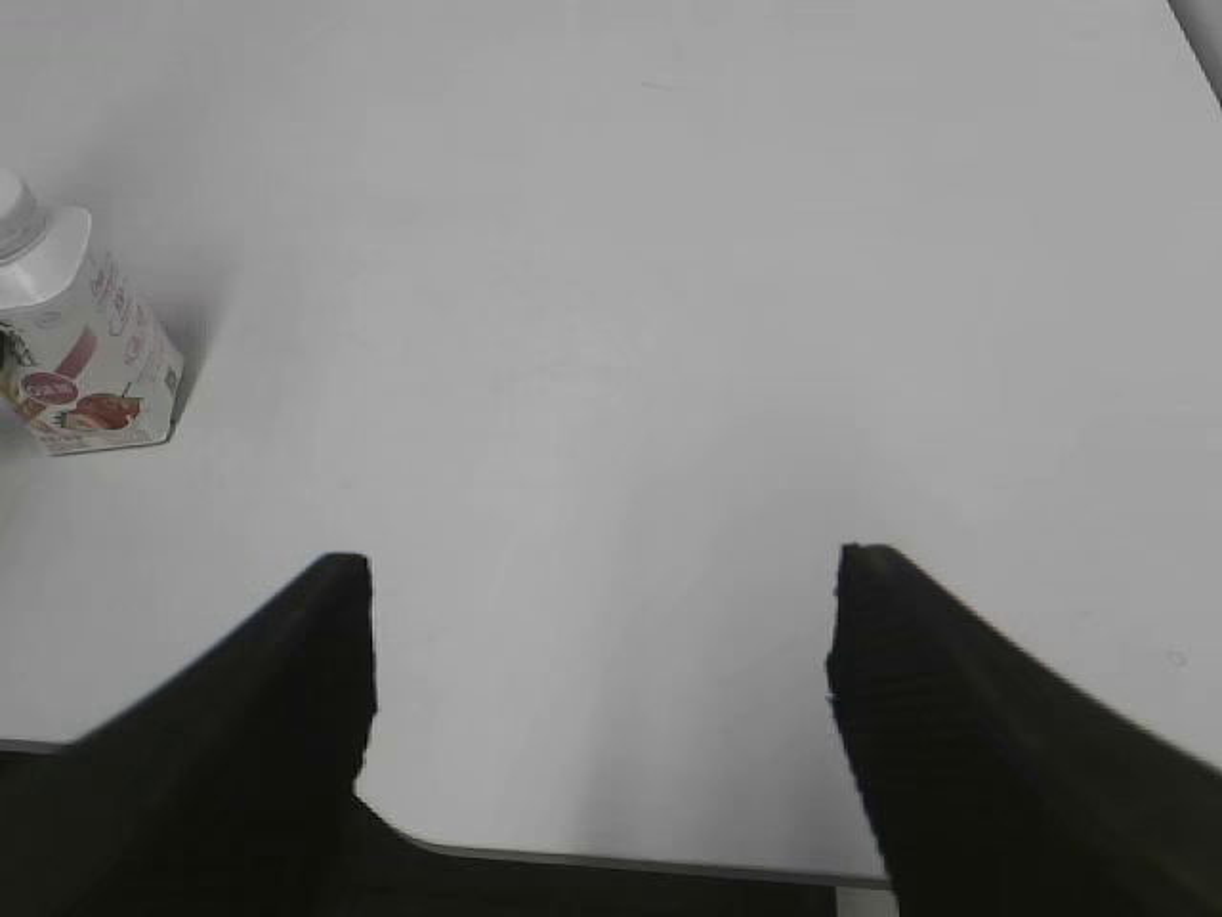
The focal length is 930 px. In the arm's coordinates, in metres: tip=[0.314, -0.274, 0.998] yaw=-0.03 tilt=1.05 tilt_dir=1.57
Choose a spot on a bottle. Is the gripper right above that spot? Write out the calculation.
Bottle: pixel (86, 365)
Spot straight below the gripper: below the picture
Offset right in the picture ≈ -0.213 m
Offset up in the picture ≈ 0.197 m
Picture right, in the arm's axes = (cos(yaw), sin(yaw)) = (cos(-0.03), sin(-0.03)) = (1.000, -0.030)
Picture up, in the arm's axes = (-sin(yaw), cos(yaw)) = (0.030, 1.000)
Move = offset right × picture right + offset up × picture up = -0.213 × (1.000, -0.030) + 0.197 × (0.030, 1.000) = (-0.207, 0.203) m
Goal = tip + move = (0.314, -0.274) + (-0.207, 0.203) = (0.107, -0.071) m
Distance to move = √((-0.207)² + 0.203²) = 0.290 m
Lined up (within 0.02 m)? 0.290 ≥ 0.02, so no
